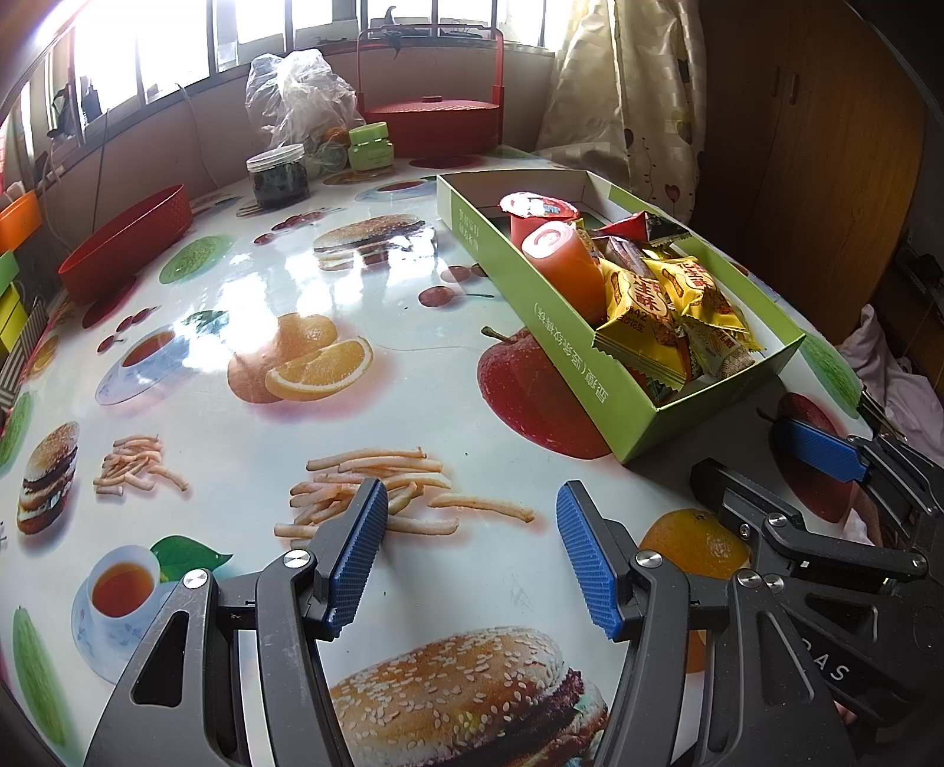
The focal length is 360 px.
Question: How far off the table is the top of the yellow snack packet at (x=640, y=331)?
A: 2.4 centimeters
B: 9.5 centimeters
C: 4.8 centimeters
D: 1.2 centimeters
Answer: C

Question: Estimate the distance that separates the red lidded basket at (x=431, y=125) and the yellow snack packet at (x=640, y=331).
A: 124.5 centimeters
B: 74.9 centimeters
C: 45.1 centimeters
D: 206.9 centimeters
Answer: C

